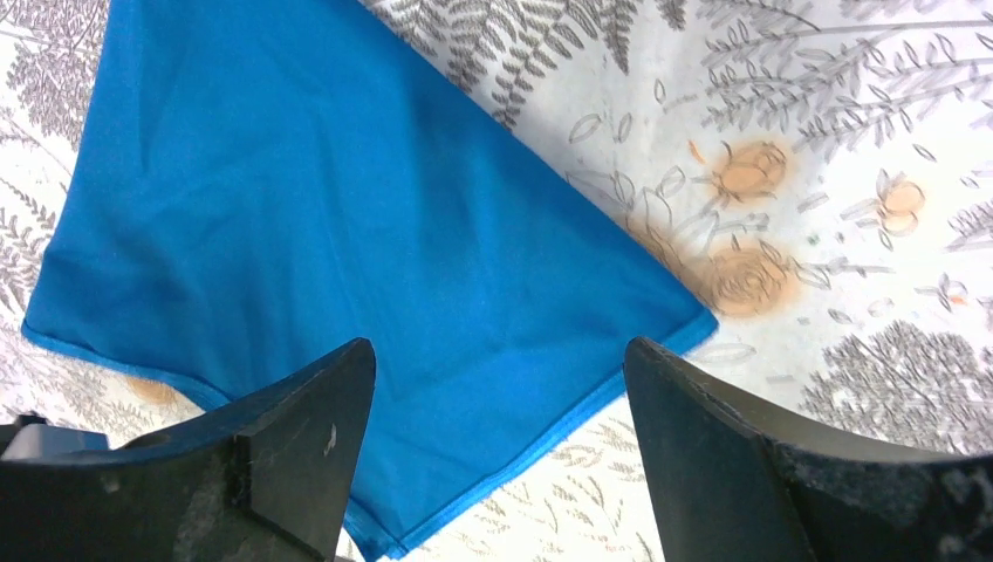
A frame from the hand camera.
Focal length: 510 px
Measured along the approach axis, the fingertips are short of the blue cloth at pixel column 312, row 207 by 82mm.
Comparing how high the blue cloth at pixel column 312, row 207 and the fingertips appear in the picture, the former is higher.
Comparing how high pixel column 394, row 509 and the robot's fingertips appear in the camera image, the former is lower.
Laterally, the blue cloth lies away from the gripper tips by 80mm left.
